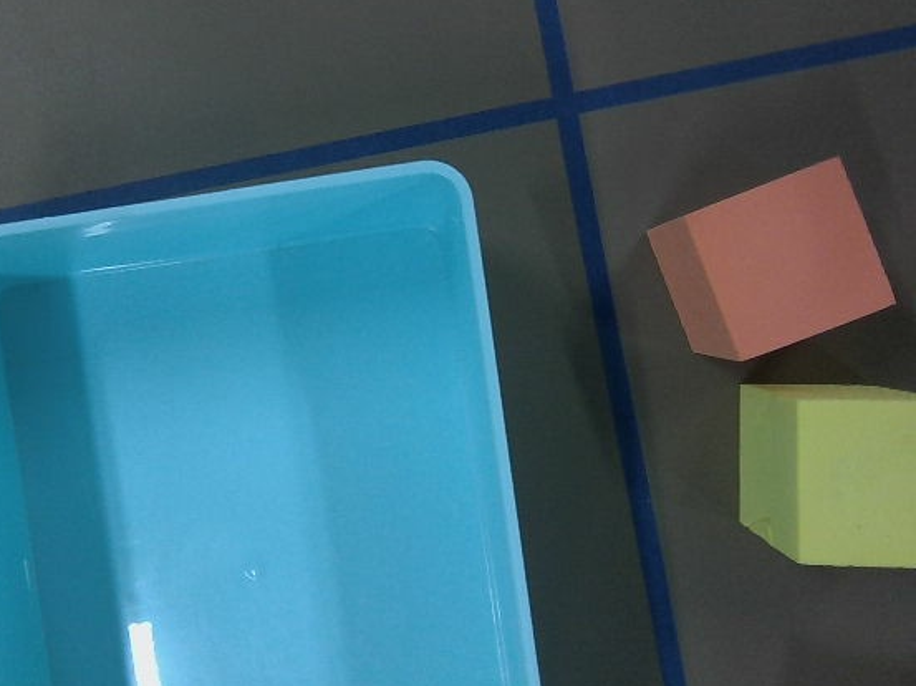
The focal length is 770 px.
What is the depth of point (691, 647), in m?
0.36
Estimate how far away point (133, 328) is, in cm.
37.3
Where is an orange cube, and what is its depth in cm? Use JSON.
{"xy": [771, 267], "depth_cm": 29.5}
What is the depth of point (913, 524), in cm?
28.9
